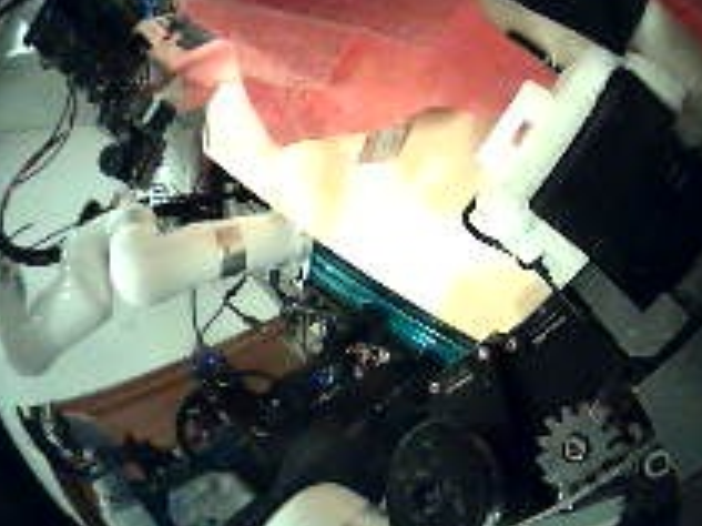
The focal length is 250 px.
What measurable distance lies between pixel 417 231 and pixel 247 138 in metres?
0.41

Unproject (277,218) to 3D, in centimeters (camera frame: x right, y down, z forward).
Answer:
(-13.5, -7.7, 45.4)

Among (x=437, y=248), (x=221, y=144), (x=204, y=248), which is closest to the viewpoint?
(x=437, y=248)

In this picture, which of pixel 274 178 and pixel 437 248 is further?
pixel 274 178

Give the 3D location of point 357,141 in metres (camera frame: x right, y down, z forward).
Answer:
(0.004, -0.150, 0.290)

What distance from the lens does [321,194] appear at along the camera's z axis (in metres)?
0.36

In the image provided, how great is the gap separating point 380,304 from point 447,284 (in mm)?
159

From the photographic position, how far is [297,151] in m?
0.37

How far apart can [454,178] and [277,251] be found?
12.84 inches

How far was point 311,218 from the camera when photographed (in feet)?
1.28

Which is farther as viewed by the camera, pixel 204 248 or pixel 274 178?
pixel 274 178

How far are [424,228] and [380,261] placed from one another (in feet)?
0.25

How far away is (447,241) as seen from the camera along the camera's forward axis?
0.826 feet

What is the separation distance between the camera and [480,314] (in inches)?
9.90

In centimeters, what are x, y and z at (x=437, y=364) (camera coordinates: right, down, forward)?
(12.6, 16.3, 37.1)

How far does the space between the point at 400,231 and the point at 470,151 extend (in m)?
0.12

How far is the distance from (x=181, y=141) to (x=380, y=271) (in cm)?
135.8

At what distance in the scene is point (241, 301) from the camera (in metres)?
1.91

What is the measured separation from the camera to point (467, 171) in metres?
0.21

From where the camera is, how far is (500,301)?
232 millimetres

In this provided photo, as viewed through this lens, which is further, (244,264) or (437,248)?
(244,264)

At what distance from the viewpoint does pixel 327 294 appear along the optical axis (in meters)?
0.50

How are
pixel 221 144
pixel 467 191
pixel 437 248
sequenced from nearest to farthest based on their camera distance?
pixel 467 191
pixel 437 248
pixel 221 144
